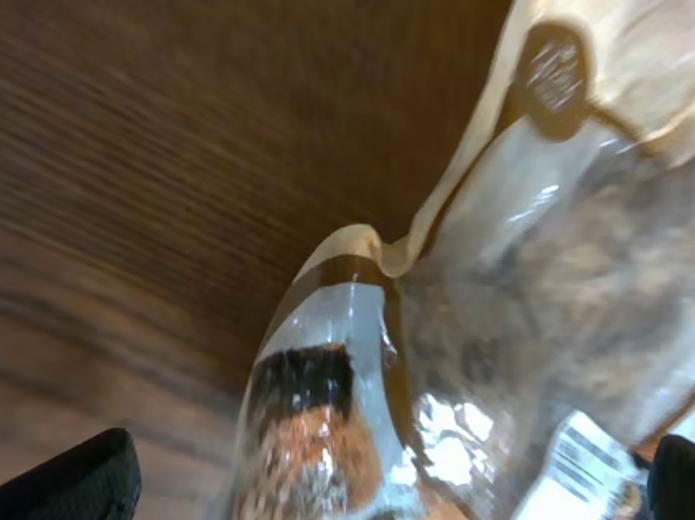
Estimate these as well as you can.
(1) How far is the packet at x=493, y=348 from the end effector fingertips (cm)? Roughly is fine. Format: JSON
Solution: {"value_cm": 5}
